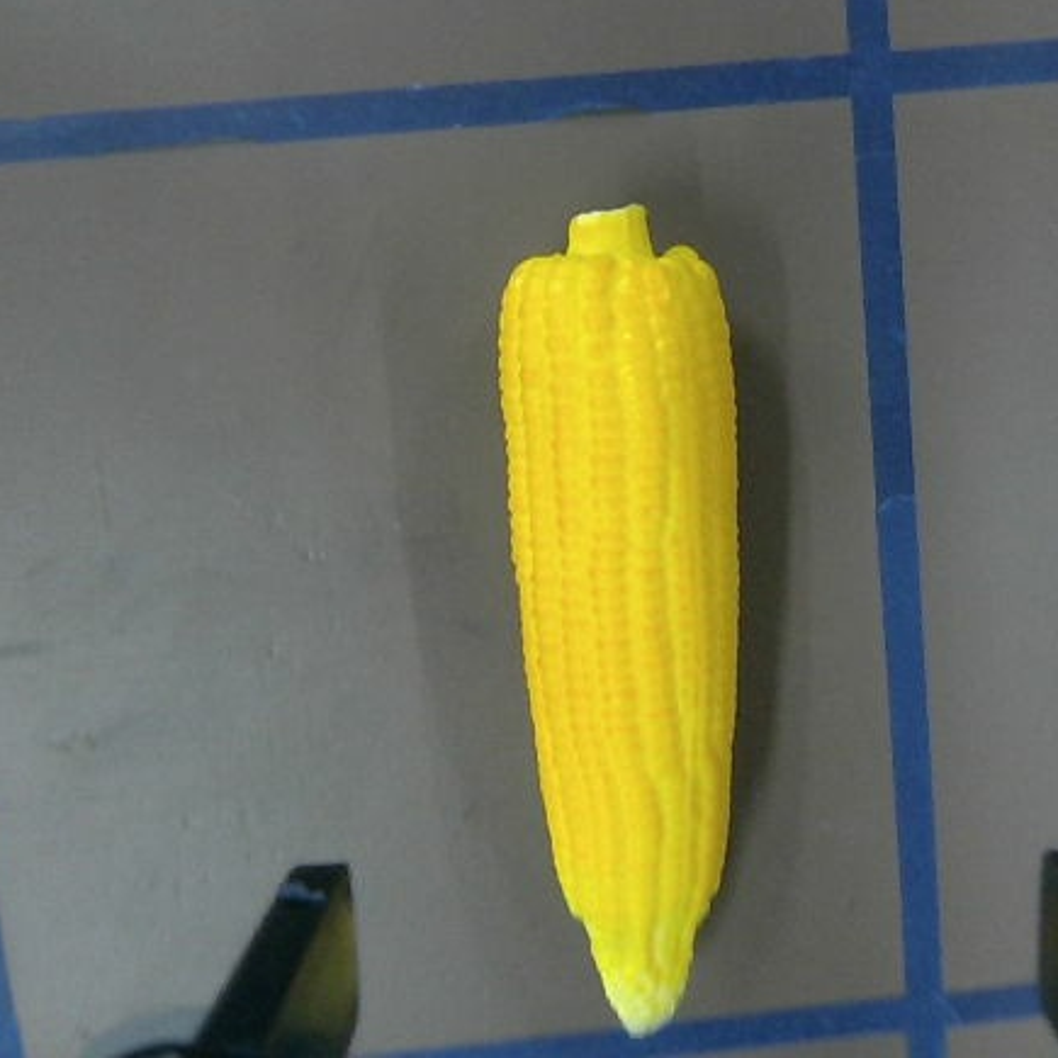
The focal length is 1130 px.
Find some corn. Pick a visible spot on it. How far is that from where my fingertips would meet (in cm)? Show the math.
Where the fingertips would meet: at (690, 884), depth ≈ 16.0 cm
Corn: at (614, 339), depth ≈ 22.5 cm
Forward = object depth - fingertip depth = 22.5 - 16.0 = 6.5 cm
Right of the fingertips ≈ -1.0 cm
Down from the fingertips ≈ -8.6 cm
Distance = √(forward² + right² + down²) = √(6.5² + (-1.0)² + (-8.6)²) = 10.8 cm
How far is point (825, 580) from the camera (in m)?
0.279
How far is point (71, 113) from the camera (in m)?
0.256
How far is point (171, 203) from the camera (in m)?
0.260
